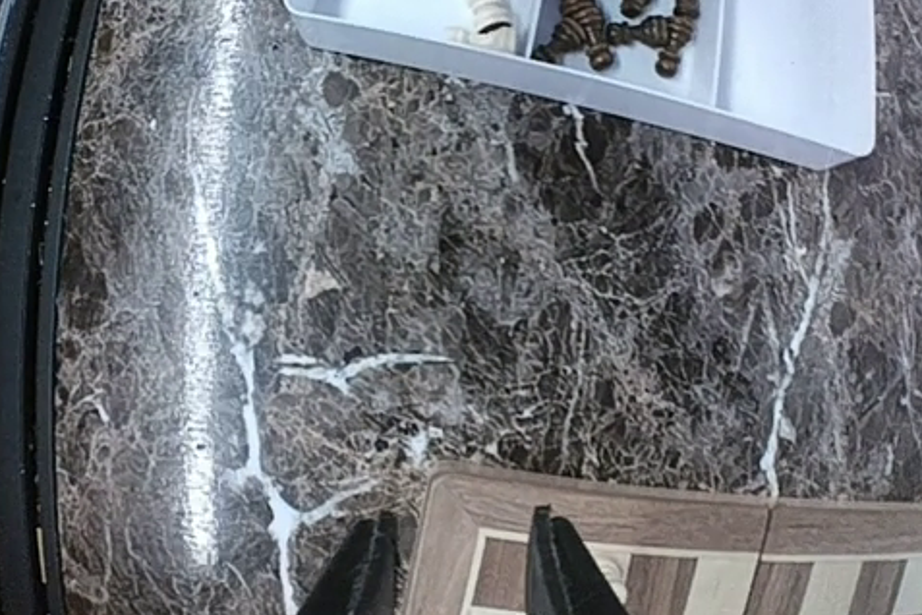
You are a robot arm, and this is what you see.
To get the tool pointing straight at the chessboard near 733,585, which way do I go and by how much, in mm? Right: 115 mm, down: 154 mm.
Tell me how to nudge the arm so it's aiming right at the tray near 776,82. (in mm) Right: 153 mm, up: 17 mm.
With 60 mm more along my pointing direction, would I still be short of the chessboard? Yep.
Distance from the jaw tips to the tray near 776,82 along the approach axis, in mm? 231 mm.
